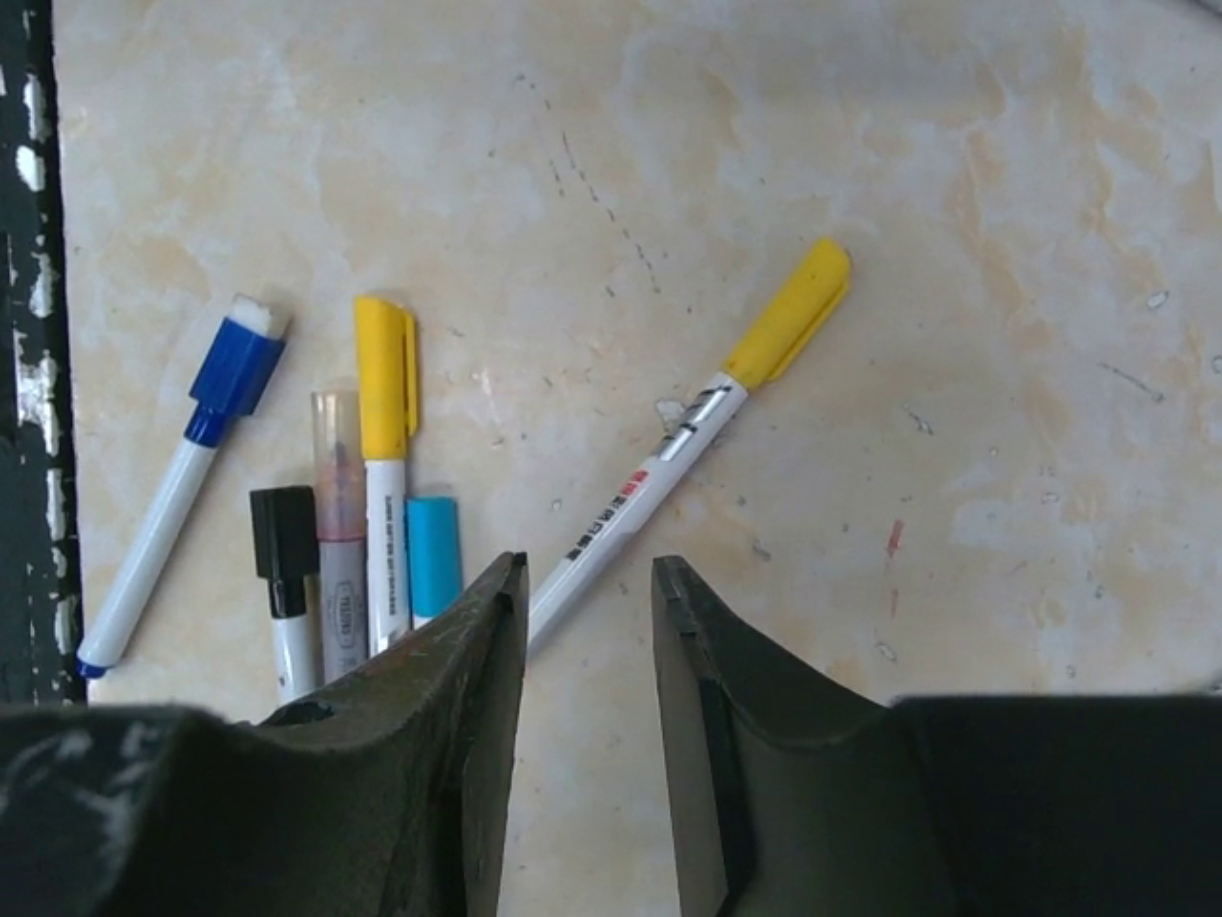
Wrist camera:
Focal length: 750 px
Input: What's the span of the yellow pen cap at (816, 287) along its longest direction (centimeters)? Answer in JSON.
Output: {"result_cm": 4.2}
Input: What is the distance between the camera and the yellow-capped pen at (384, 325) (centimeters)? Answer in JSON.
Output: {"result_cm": 19.0}
